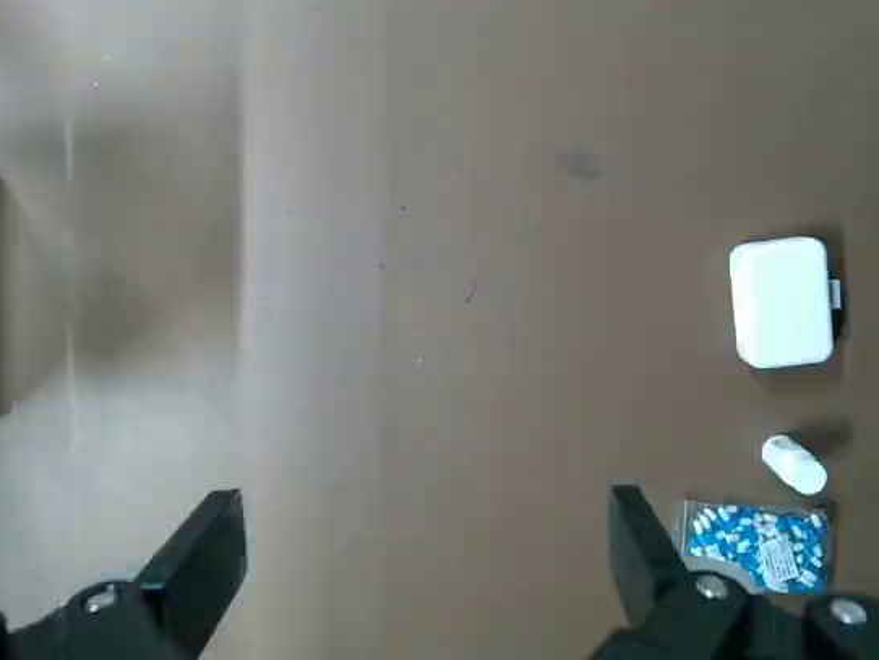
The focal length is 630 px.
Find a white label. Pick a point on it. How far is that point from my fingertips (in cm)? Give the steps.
Where the fingertips would meet: at (431, 493), depth ≈ 15.6 cm
White label: at (776, 553), depth ≈ 57.4 cm
Forward = object depth − fingertip depth = 57.4 − 15.6 = 41.8 cm
Right of the fingertips ≈ 29.4 cm
Down from the fingertips ≈ 20.4 cm
Total distance = √(forward² + right² + down²) = √(41.8² + 29.4² + 20.4²) = 55.0 cm
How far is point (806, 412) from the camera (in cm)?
57.1
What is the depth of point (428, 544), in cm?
59.8
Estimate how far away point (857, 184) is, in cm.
54.8
